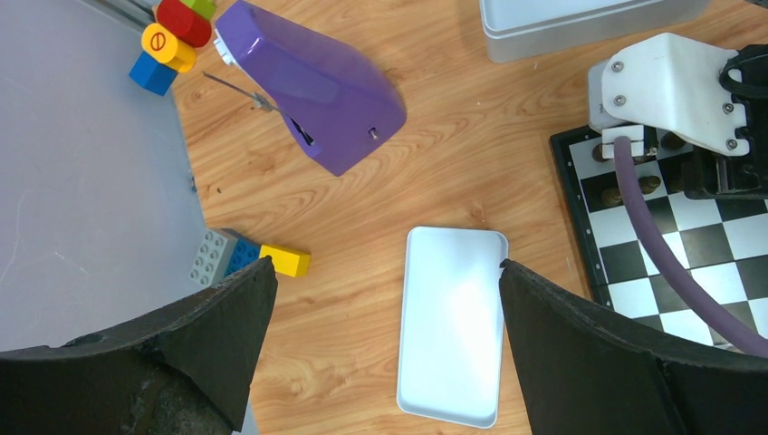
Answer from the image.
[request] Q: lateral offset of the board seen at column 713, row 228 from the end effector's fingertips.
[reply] Right: 0.267 m.
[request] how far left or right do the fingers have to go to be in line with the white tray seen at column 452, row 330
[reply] Right: 0.063 m.
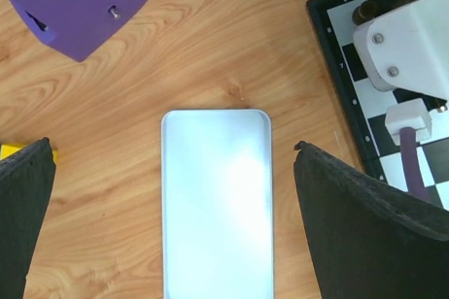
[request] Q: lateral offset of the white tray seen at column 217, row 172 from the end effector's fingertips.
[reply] Right: 0.037 m.
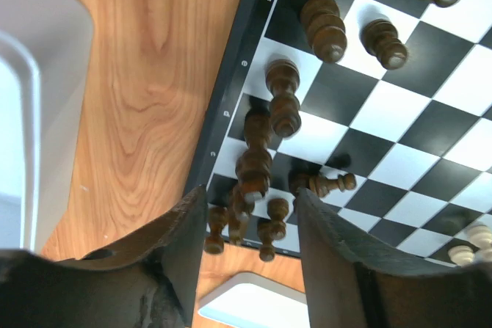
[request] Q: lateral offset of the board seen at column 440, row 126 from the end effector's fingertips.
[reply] Right: 0.106 m.
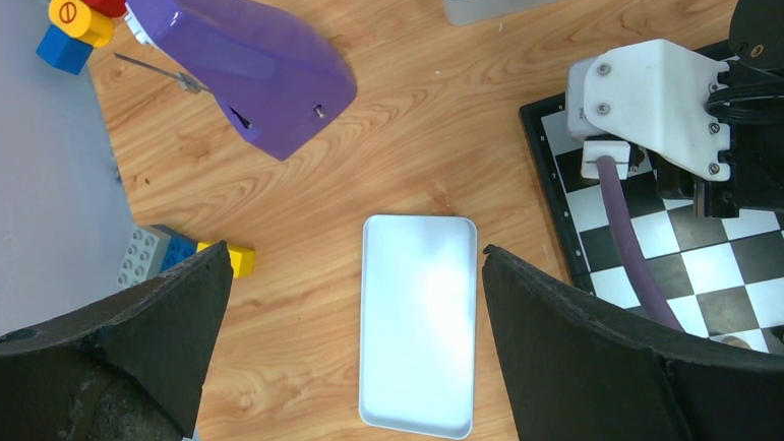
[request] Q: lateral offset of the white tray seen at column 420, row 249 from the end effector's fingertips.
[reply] Right: 0.054 m.
